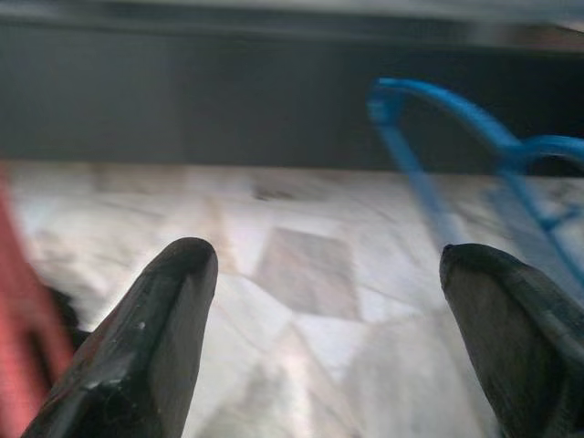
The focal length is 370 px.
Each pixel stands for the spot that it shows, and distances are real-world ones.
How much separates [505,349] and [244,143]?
885 mm

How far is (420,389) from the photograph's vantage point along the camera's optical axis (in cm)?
84.9

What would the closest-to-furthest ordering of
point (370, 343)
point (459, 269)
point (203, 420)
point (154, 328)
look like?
point (154, 328) → point (459, 269) → point (203, 420) → point (370, 343)

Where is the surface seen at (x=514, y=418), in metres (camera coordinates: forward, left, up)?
(0.067, -0.040, -0.036)

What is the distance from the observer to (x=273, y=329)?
916mm

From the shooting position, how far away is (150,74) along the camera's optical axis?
818mm

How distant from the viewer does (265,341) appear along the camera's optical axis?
894 millimetres

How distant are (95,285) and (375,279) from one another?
29.17 inches

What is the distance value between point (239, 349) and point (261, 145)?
49.4 centimetres

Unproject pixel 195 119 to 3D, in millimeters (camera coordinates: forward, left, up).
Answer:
(869, 234, 232)

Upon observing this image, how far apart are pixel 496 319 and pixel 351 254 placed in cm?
102.1

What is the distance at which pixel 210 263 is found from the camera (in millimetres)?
90

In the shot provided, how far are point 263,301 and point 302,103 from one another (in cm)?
50.2

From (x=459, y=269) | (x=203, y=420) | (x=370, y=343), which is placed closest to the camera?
(x=459, y=269)

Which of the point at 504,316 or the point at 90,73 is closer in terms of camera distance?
the point at 504,316

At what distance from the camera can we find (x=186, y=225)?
1100 millimetres

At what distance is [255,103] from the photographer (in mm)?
852

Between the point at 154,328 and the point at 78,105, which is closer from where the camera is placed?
the point at 154,328

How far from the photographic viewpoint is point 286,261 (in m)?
1.049

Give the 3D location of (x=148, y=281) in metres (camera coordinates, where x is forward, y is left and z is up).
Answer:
(0.072, 0.029, -0.012)

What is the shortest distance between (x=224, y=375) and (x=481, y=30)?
3.216 ft

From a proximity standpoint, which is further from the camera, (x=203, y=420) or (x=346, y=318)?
(x=346, y=318)

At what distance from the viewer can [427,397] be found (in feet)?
2.750
